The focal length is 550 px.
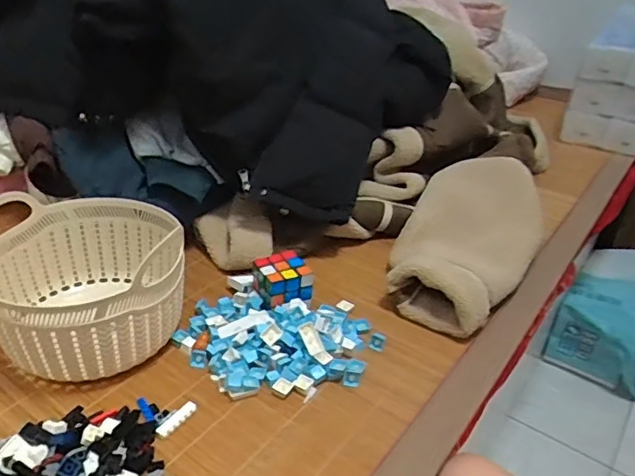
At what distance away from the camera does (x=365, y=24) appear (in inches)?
35.37

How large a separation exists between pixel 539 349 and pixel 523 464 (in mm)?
300

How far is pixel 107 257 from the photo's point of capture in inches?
29.15

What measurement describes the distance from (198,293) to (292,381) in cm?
21.0

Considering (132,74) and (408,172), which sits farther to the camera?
(408,172)

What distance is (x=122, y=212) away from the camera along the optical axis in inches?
28.04

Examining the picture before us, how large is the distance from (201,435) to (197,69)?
1.432ft

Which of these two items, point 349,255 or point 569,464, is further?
point 569,464

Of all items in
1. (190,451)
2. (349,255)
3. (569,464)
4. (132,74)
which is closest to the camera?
(190,451)

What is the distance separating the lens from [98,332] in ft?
1.80

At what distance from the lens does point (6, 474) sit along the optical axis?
46.5cm

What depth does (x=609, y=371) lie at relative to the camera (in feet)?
4.34

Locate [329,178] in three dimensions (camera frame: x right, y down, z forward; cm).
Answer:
(1.7, -8.9, 82.5)

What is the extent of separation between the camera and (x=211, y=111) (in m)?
0.73

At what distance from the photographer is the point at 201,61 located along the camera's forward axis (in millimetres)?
691

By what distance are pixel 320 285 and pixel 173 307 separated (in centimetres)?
21.6

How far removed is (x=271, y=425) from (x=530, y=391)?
0.97 m

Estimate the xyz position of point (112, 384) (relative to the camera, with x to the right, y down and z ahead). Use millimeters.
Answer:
(-223, 159, 594)

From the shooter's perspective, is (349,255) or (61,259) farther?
(349,255)

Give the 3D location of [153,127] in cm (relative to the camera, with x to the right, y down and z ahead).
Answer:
(-23.5, -15.8, 78.4)

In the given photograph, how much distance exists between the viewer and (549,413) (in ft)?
4.11

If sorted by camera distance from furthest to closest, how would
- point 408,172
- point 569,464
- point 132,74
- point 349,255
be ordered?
1. point 569,464
2. point 408,172
3. point 349,255
4. point 132,74

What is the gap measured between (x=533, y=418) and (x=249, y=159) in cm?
88.6
